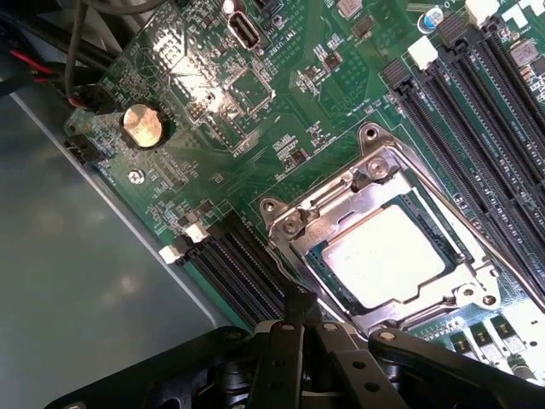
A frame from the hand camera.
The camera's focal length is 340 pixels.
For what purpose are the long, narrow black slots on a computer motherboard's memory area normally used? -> Holding memory modules.
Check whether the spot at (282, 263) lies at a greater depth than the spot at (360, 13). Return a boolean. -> true
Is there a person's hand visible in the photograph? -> No, there is not.
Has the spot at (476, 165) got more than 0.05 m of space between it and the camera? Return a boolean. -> true
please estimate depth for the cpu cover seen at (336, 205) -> 0.145 m
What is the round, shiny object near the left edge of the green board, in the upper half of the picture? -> It appears to be a coin cell battery.
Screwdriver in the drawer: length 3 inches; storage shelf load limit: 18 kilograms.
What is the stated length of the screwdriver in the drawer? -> The stated length of the screwdriver is 3 inches.
